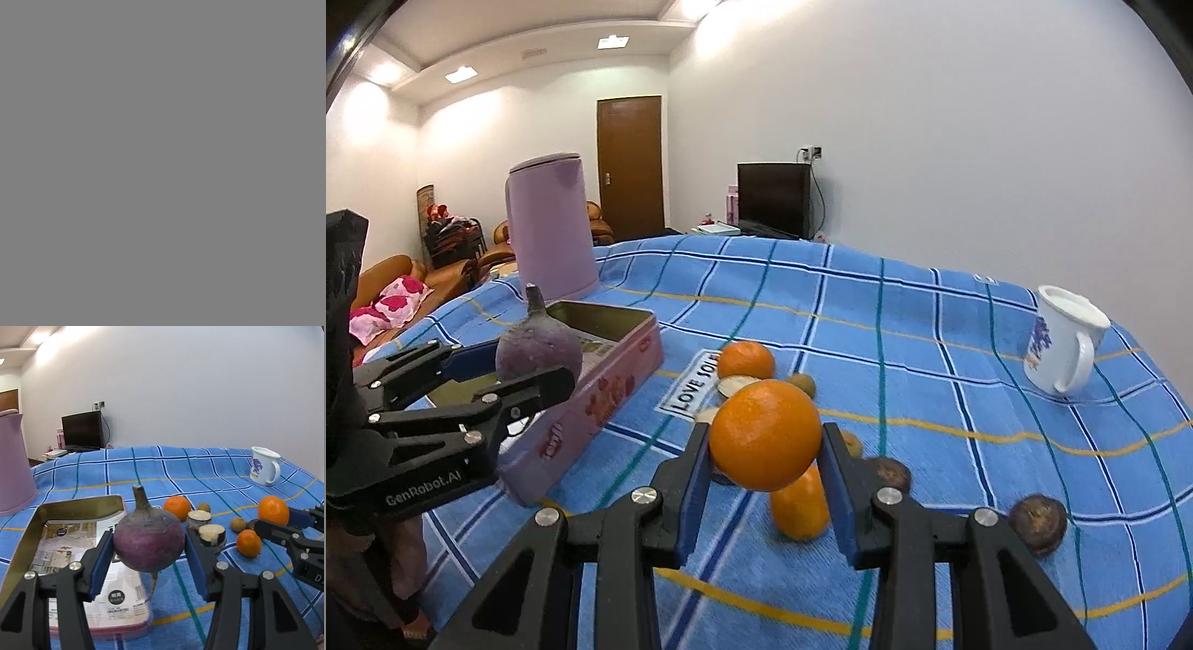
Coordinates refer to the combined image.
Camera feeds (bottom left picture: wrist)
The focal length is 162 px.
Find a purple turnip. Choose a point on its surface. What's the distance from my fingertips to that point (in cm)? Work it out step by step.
Where the fingertips would meet: at (149, 535), depth ≈ 13.1 cm
Purple turnip: at (149, 542), depth ≈ 9.4 cm
Forward = object depth - fingertip depth = 9.4 - 13.1 = -3.7 cm
Right of the fingertips ≈ 0.0 cm
Down from the fingertips ≈ -0.6 cm
Straight-line distance = sqrt(forward^2 + right^2 + down^2) = sqrt((-3.7)^2 + 0.0^2 + (-0.6)^2) = 3.7 cm
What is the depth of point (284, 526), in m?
0.11
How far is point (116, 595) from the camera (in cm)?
15.1
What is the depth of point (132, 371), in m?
1.32
